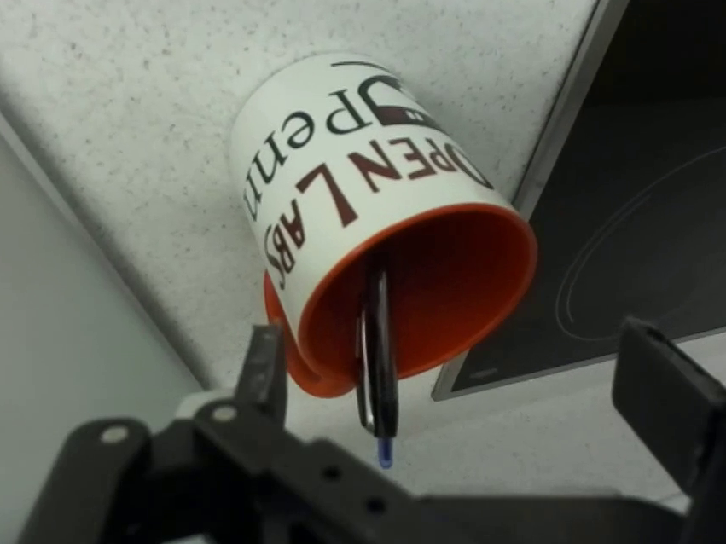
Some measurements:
What depth would a depth sensor at the camera report for point (177, 477) in metres?
Answer:
0.109
Need the closer of point (48, 91) and point (153, 315) to the camera.
Answer:
point (48, 91)
The thin black pen at (380, 355) vs point (481, 388): is the first one nearer the camera? (yes/no)
Answer:
Yes
